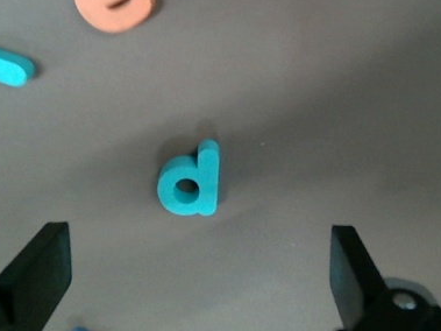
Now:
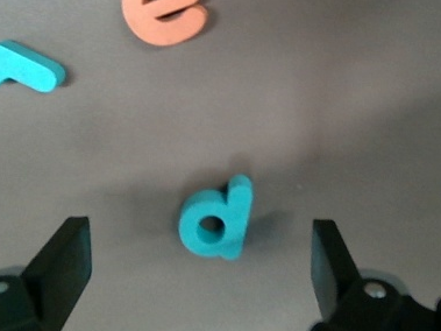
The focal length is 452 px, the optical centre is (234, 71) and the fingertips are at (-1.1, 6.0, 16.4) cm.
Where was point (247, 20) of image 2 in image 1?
out of view
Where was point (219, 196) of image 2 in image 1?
[190, 161]
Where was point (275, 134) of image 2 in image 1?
[236, 98]
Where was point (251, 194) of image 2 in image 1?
[219, 155]
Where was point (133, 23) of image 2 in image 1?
[87, 15]
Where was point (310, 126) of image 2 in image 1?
[271, 85]
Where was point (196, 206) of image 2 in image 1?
[170, 172]
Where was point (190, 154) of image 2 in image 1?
[159, 126]
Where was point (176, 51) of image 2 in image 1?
[131, 35]
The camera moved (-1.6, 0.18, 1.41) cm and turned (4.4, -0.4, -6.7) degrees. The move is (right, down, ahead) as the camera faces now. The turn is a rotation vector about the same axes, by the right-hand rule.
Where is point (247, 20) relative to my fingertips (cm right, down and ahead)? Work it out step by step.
In image 1: out of view, so can't triangulate
Depth: about 15.1 cm
Right of the camera = (x - centre x) * depth / focal length = (247 - 234) * 15.1 / 452 = 0.4 cm
Down from the camera = (y - centre y) * depth / focal length = (20 - 71) * 15.1 / 452 = -1.7 cm
Offset = (right, down, depth) - fingertips = (0.4, -1.7, 15.1) - (-1.1, 6.0, 16.4) = (1.5, -7.7, -1.3) cm
If I closed now, would that point be between the fingertips? no
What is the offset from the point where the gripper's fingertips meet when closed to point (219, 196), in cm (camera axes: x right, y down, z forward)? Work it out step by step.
In image 1: (190, 161)
Lens distortion: small
Corrected for the turn = (190, 161) rotated by (-4.4, 0.4, 6.7) degrees = (180, 192)
Shift in x = 180 - 219 = -39 px
Pixels from centre = 180 - 234 = -54 px
Depth = (focal length * move right - pixels from centre * move ahead) / shift = (452 * (-1.6) - (-54) * 1.41) / (-39) = (-723.2 - (-76.14)) / (-39) = -647.06 / (-39) = 16.6 cm
Right of the camera = (x - centre x) * depth / focal length = (219 - 234) * 16.6 / 452 = -0.6 cm
Down from the camera = (y - centre y) * depth / focal length = (196 - 71) * 16.6 / 452 = 4.6 cm
Offset = (right, down, depth) - fingertips = (-0.6, 4.6, 16.6) - (-1.1, 6.0, 16.4) = (0.5, -1.4, 0.2) cm
If I closed now, would that point be between the fingertips? maybe
